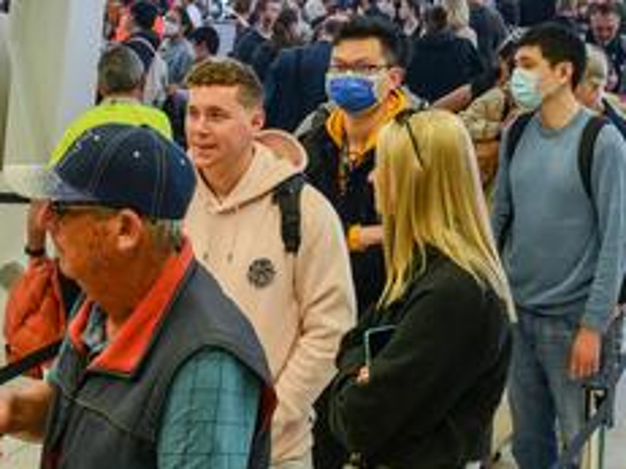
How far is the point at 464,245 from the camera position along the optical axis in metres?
3.22

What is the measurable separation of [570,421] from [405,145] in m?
1.90

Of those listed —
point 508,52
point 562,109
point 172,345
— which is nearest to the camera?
point 172,345

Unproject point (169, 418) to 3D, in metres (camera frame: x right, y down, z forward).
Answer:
(-0.21, 0.26, 2.14)

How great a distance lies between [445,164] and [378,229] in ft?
4.16

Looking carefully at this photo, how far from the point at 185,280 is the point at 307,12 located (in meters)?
14.2

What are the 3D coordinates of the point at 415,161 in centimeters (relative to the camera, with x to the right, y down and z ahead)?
(23, -16, 329)

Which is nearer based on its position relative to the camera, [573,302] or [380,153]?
[380,153]

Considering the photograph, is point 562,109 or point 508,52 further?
point 508,52

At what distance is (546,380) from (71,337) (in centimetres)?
280

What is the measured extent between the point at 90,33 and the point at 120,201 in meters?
5.41

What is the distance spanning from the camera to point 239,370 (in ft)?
7.21

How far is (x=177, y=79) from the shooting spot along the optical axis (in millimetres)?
11387

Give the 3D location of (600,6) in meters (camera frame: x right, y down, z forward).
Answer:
(2.05, -1.63, 10.58)

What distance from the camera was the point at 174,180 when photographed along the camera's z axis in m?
2.25

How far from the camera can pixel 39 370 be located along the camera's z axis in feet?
15.2

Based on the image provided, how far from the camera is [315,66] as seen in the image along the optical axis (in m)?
8.78

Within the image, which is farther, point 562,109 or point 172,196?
point 562,109

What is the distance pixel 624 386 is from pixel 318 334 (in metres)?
4.50

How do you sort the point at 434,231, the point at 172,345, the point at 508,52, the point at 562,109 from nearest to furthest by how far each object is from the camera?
1. the point at 172,345
2. the point at 434,231
3. the point at 562,109
4. the point at 508,52

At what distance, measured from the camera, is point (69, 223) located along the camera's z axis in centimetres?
223

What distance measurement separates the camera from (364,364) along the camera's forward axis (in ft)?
10.7

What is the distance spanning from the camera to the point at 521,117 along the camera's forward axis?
5.02m
